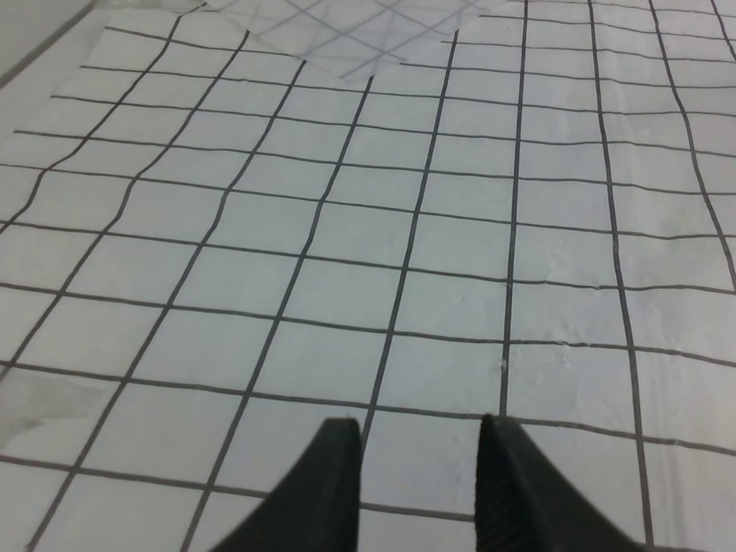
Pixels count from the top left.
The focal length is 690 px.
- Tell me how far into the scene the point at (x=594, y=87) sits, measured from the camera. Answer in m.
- 0.435 m
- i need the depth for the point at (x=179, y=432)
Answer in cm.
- 24.9 cm
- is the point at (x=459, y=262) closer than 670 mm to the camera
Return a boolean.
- True
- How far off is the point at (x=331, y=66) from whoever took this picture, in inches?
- 17.9 in
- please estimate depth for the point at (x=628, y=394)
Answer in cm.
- 26.0 cm
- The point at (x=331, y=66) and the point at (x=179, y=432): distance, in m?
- 0.285 m
